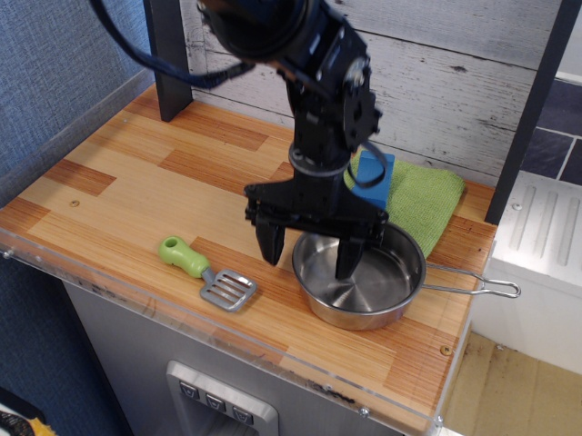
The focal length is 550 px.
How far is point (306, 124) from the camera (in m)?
0.33
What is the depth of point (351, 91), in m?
0.30
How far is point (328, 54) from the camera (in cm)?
27.0
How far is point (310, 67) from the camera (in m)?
0.27
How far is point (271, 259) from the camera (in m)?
0.42
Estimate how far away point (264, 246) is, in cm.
41.3
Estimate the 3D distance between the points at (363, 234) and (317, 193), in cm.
4.8
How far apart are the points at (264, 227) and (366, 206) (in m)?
0.07
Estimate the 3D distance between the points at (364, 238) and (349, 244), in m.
0.01
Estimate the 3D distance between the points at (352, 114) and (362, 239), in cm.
10.3
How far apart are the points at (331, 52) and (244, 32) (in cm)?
5.4
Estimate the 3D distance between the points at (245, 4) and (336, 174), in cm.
15.8
